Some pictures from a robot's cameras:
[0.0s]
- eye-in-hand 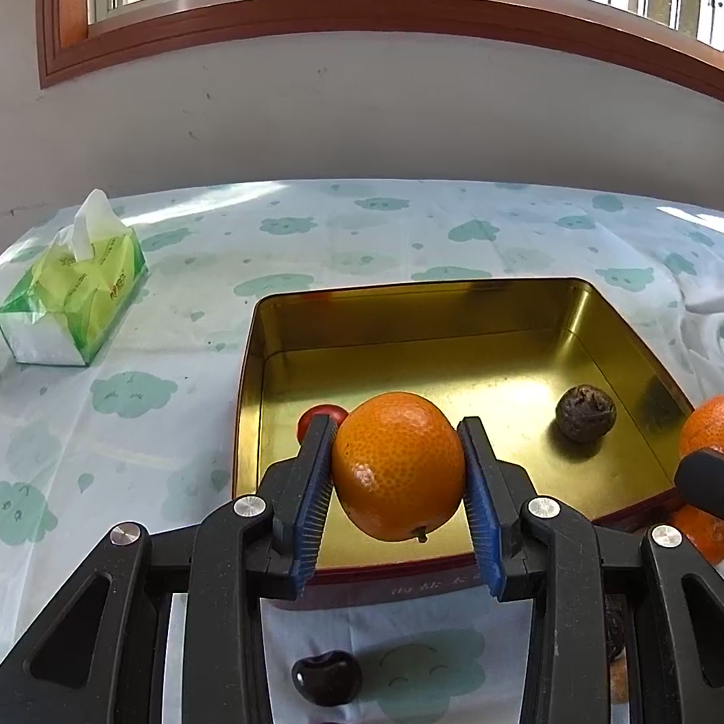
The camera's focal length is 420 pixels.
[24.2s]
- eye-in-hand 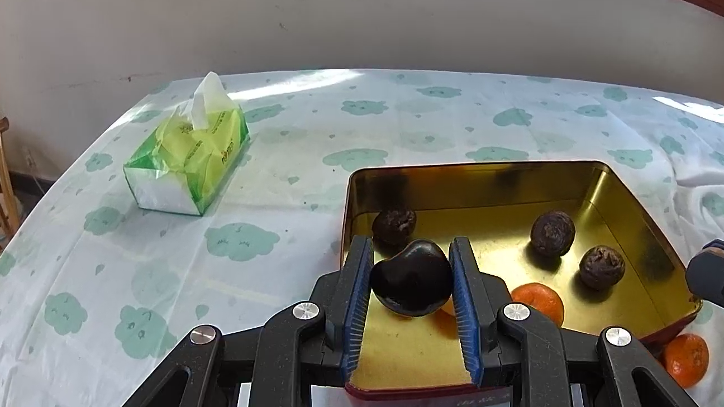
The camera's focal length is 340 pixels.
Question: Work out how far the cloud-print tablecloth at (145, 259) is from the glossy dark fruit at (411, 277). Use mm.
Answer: 271 mm

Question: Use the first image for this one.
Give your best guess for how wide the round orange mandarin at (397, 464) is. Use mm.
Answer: 33 mm

